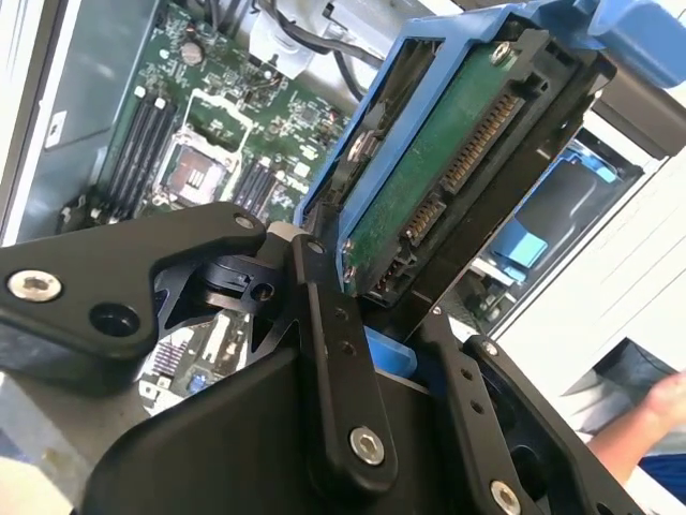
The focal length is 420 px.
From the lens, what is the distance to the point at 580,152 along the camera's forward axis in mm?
342

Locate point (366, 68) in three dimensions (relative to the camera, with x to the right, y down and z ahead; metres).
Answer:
(0.023, -0.197, 0.428)

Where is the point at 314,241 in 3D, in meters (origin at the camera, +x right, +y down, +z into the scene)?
(-0.008, -0.005, 0.114)

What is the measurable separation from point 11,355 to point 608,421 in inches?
44.10

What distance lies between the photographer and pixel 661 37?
0.071 metres

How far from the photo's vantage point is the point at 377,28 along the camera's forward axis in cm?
32.4

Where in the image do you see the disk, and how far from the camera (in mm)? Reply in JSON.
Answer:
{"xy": [445, 182], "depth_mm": 98}

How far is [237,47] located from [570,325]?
55.4cm

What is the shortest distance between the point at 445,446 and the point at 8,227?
38.9 cm

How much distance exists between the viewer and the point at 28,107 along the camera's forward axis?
292 millimetres

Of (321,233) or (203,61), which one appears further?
(203,61)

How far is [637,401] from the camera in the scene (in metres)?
0.926

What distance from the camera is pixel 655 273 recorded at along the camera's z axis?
560 mm

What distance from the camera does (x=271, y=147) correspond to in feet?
1.485

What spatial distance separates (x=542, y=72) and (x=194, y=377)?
43.6 cm

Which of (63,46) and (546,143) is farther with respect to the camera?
(63,46)

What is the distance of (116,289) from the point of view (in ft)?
0.222

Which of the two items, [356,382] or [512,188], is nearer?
[356,382]
